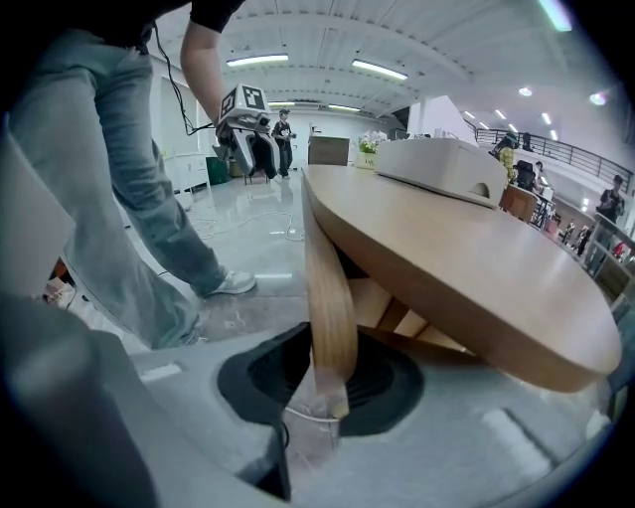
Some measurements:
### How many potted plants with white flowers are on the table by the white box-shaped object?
There is one potted plant with white flowers.

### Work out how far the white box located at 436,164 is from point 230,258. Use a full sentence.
The vector from the white box located at 436,164 to point 230,258 has a length of 966mm.

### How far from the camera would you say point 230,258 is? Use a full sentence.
The range from the camera to point 230,258 is 816mm.

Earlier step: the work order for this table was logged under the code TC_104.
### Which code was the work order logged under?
It was TC_104.

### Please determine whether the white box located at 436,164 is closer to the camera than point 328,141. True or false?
True.

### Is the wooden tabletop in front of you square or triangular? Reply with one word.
Rounded

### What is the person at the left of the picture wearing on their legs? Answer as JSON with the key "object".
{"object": "jeans"}

